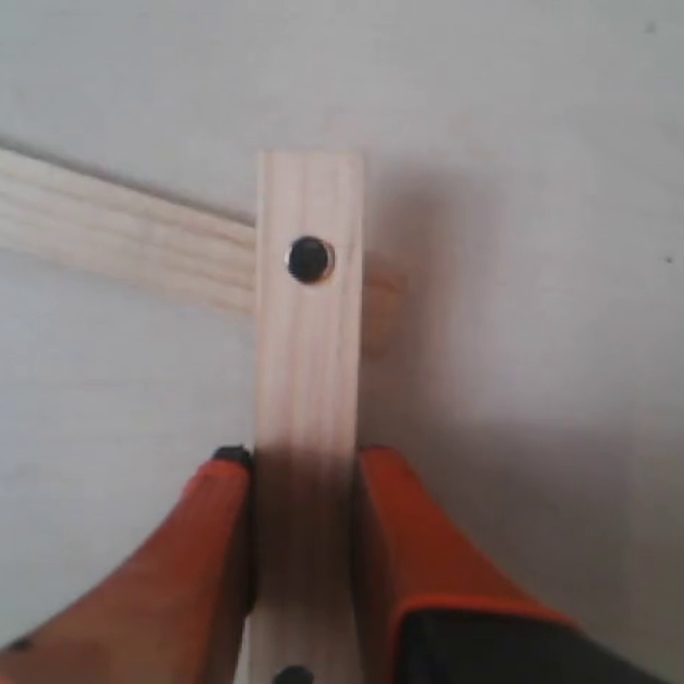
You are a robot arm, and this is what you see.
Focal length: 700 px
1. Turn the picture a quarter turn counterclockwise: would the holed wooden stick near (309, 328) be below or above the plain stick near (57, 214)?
above
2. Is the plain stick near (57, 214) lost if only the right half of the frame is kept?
yes
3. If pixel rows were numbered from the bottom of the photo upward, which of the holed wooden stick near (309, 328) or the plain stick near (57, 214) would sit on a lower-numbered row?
the holed wooden stick
